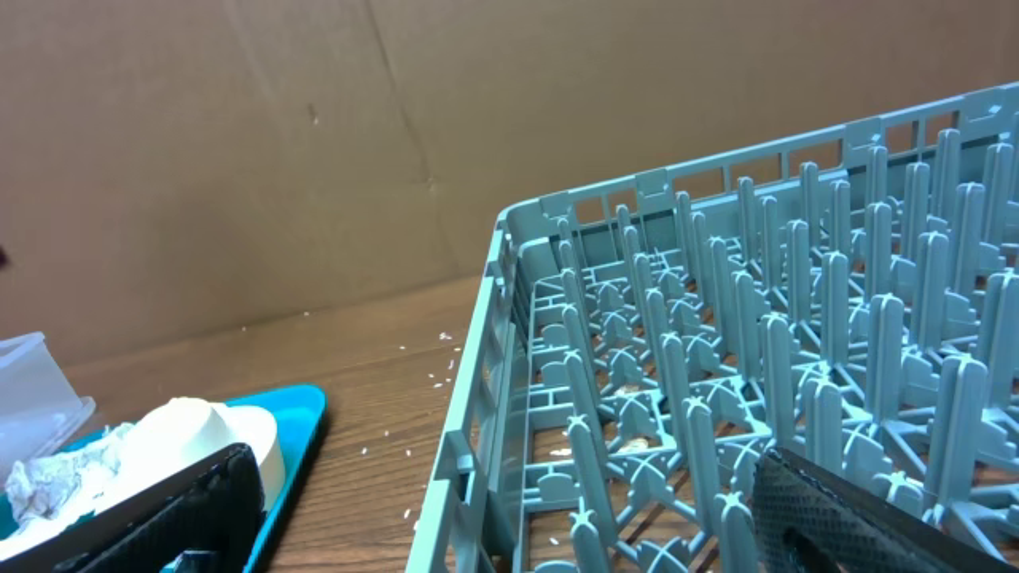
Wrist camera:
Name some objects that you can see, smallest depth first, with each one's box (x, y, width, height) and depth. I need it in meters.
light blue dish rack: [406, 83, 613, 490]; 0.309 m
white cup: [96, 398, 189, 115]; 0.327 m
white crumpled tissue: [0, 423, 134, 137]; 0.433 m
blue plastic tray: [0, 385, 326, 186]; 0.466 m
clear plastic container: [0, 333, 94, 157]; 0.563 m

